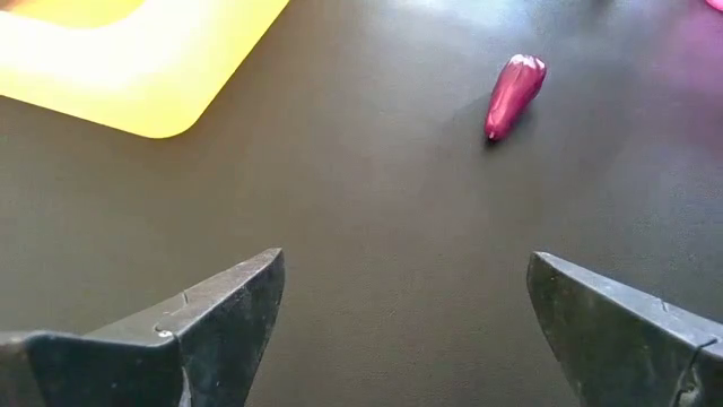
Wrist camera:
The picture puts pixel <14, 198> at a depth of 17.0 cm.
Seen from the camera, pixel <16, 250> lies at a depth of 15.8 cm.
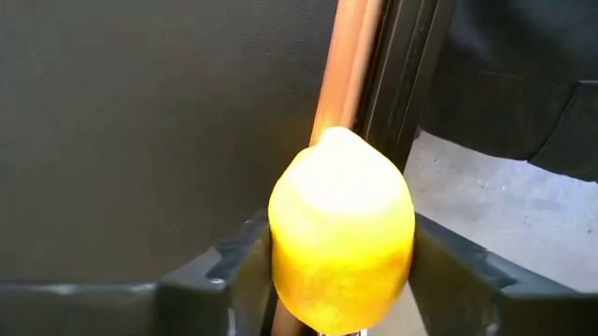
The picture puts pixel <136, 68> at a depth of 12.3 cm.
Seen from the camera, pixel <205, 167> lies at a depth of 14.3 cm.
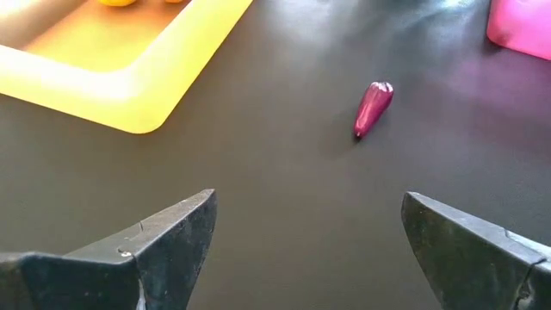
The picture puts pixel <397, 140> at a depth of 23.1 cm.
Seen from the camera, pixel <479, 94> lies at a depth of 26.8 cm.
